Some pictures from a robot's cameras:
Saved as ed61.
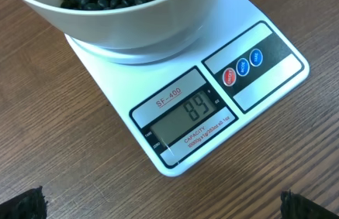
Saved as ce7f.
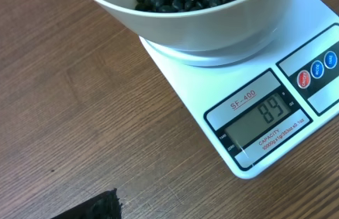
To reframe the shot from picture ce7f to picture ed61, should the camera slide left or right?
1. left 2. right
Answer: 2.
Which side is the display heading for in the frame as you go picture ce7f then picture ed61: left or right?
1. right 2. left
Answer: 2.
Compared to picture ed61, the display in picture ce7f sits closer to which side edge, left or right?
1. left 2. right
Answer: 2.
